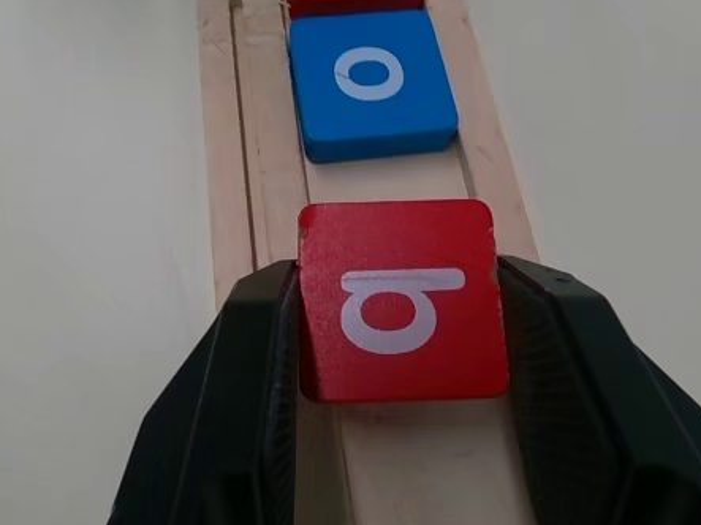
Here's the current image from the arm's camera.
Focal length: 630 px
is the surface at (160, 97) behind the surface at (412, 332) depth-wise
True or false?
true
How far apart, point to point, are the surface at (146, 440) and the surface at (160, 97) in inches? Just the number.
3.6
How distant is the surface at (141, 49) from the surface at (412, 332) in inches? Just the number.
3.7
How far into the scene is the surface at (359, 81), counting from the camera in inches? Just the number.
4.8
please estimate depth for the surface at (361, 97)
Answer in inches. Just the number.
4.8
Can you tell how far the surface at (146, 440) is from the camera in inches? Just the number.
2.5
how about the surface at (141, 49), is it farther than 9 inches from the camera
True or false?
false
